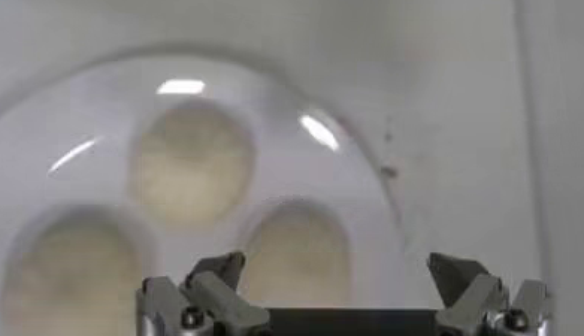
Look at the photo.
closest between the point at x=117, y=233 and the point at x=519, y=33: the point at x=117, y=233
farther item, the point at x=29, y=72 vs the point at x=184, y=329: the point at x=29, y=72
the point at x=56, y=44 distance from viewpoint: 33.2 cm
